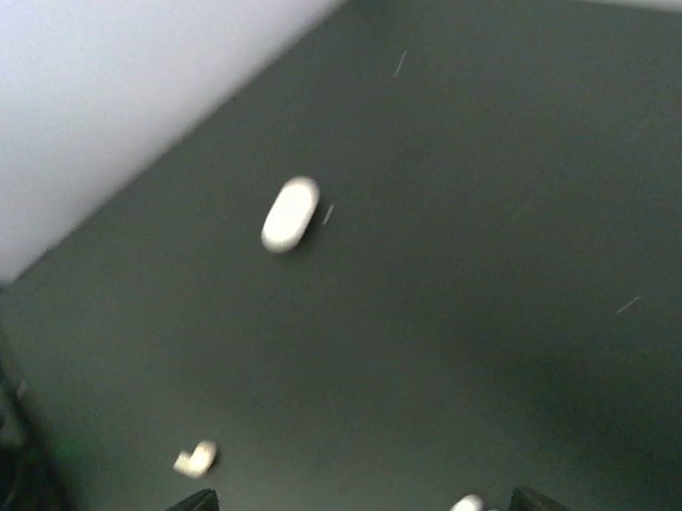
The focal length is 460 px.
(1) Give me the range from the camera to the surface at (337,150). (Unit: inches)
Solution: Depth: 18.7 inches.
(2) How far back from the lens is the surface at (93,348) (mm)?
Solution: It's roughly 432 millimeters from the lens.
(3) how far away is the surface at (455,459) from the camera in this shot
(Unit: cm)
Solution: About 28.4 centimeters from the camera.
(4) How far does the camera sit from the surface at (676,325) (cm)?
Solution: 28.4 centimeters.
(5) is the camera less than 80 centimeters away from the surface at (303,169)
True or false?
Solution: True
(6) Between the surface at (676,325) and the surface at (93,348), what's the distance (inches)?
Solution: 18.4 inches or so.
